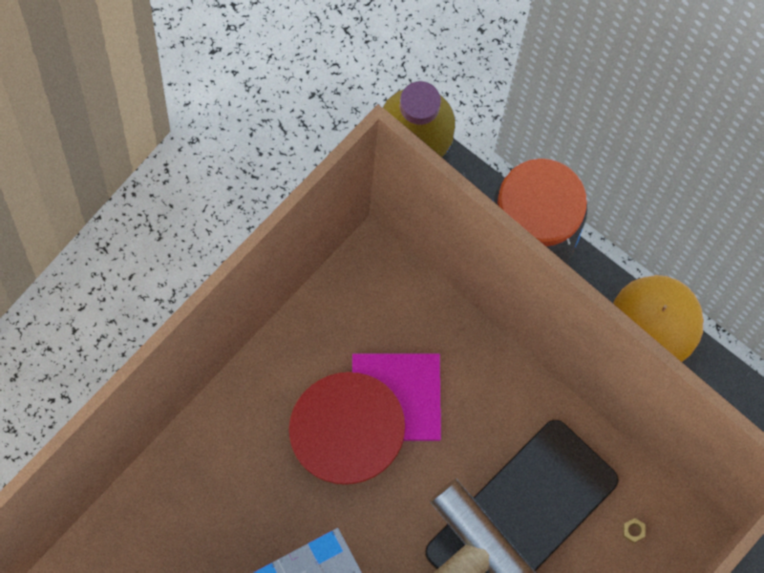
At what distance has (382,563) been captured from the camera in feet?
5.489

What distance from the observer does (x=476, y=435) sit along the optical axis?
5.593 ft

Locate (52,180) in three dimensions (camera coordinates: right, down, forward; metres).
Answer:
(-0.334, -0.107, 2.196)

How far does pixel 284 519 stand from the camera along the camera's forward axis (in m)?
1.680

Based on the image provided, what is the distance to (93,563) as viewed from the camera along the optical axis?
1665 mm

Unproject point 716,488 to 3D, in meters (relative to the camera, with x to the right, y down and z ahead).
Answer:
(0.252, 0.152, 1.637)

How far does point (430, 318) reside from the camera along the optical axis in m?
1.731

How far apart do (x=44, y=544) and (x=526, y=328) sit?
1.321 ft

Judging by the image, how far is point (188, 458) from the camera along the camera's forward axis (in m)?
1.691

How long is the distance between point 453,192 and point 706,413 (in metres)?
0.237

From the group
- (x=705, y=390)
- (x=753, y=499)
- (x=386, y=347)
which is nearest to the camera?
(x=705, y=390)

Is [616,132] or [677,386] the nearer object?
[677,386]

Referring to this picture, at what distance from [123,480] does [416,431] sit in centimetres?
23.1

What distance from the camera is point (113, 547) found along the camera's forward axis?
1.669m

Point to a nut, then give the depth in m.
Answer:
[639,525], 1.682 m

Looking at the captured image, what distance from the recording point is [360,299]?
5.686 feet

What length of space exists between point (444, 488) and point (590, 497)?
128 millimetres

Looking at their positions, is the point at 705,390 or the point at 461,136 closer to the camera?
the point at 705,390

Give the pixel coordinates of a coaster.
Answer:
(347, 428)
